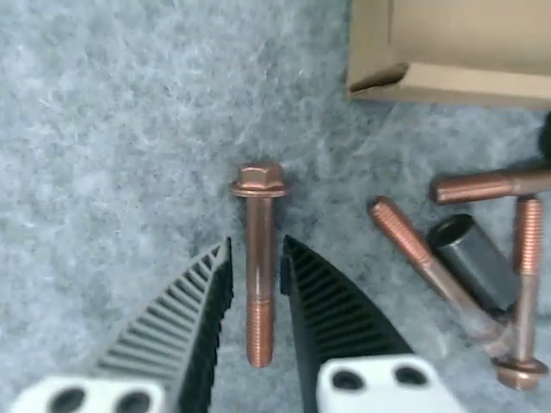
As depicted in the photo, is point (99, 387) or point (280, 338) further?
point (280, 338)

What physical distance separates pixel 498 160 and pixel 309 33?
0.083 m

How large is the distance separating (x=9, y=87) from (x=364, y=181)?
122 millimetres

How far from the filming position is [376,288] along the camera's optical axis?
0.470 ft

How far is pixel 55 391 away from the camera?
70 mm

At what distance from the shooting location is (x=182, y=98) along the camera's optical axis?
130 mm

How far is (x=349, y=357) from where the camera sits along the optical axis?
0.266 ft

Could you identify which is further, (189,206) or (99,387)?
(189,206)

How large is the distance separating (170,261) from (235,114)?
0.056 metres

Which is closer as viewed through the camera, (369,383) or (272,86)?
(369,383)

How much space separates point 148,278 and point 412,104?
0.362 ft

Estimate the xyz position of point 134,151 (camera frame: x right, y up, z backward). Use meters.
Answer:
(-0.047, 0.020, -0.130)

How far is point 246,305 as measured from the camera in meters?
0.135

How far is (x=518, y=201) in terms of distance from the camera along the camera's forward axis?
14.6cm

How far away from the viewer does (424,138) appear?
13.9 centimetres

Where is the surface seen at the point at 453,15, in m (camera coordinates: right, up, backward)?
(0.061, 0.067, -0.133)

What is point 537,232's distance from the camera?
143 mm

